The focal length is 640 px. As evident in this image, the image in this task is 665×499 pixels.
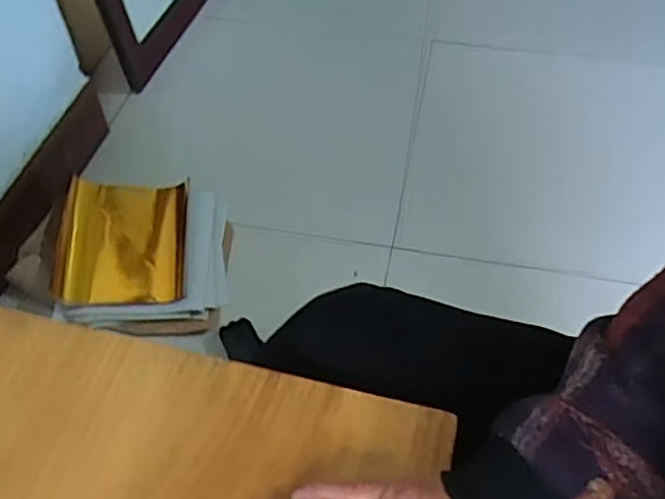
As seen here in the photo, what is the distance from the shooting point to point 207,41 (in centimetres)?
136.1

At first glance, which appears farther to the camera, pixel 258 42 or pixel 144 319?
pixel 258 42

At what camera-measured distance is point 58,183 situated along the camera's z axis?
1.071 metres

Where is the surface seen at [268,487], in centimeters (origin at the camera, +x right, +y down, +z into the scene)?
(-3.7, 13.7, 36.8)

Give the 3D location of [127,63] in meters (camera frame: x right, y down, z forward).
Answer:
(-0.390, -0.353, 1.236)

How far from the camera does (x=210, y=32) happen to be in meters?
1.361

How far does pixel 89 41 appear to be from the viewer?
1176 mm

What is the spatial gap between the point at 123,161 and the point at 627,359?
111.5 cm

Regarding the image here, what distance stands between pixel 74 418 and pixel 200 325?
57.1cm

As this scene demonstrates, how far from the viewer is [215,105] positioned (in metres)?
1.412

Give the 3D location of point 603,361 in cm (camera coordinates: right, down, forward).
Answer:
(13.6, 5.6, 31.7)

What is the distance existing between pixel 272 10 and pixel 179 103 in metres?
0.397

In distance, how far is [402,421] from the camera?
389 mm

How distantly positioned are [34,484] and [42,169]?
2.591 ft

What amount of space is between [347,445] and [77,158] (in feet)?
2.922

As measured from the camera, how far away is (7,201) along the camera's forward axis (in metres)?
1.015

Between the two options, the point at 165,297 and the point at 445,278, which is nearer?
the point at 165,297

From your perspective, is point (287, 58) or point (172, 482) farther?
point (287, 58)

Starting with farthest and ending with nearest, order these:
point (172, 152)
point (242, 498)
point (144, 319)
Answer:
point (172, 152) → point (144, 319) → point (242, 498)

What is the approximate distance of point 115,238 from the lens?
1.049 metres

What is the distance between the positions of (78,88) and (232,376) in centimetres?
84.0

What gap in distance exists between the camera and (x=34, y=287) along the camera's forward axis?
99.1 centimetres

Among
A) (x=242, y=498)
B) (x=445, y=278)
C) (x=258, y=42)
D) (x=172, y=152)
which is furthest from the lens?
(x=258, y=42)
